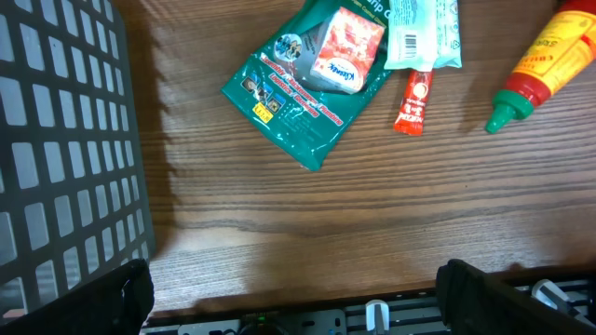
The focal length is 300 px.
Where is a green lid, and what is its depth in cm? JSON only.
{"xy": [514, 107], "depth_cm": 31.6}
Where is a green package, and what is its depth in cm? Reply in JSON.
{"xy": [304, 84], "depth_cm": 32.6}
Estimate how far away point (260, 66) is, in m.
0.321
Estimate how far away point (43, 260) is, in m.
0.176
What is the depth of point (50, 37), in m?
0.201
